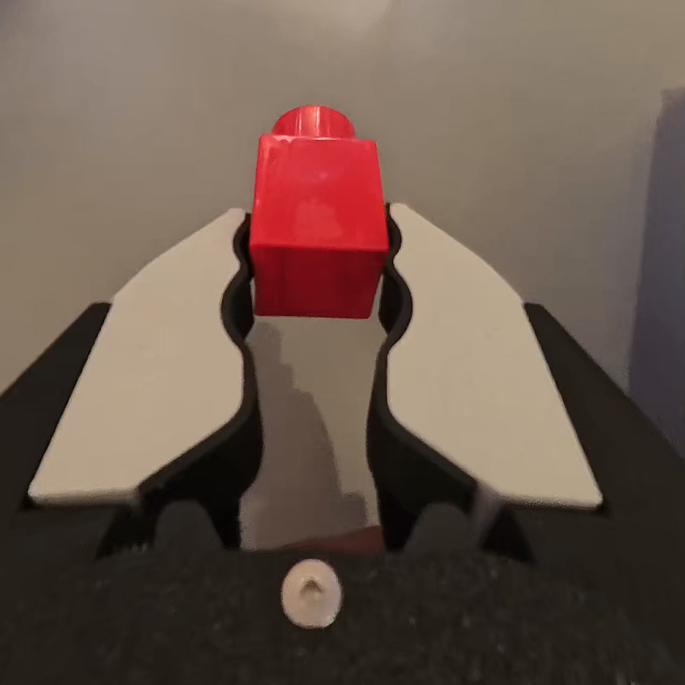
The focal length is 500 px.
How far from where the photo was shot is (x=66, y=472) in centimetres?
6.7

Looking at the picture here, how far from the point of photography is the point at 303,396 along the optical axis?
20.1 cm

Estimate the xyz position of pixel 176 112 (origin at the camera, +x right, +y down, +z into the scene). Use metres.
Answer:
(-0.097, -0.135, 0.263)

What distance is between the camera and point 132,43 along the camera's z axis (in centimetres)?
28.7

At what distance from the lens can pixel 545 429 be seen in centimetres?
7.5

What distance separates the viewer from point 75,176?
238mm

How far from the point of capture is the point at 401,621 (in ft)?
0.176

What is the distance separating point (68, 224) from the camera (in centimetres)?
22.6

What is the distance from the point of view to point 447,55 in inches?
11.89

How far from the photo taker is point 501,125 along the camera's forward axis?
276 mm

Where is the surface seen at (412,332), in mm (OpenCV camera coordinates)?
(12, -3, 89)

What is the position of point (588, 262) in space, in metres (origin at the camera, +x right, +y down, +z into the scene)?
(0.116, -0.041, 0.238)
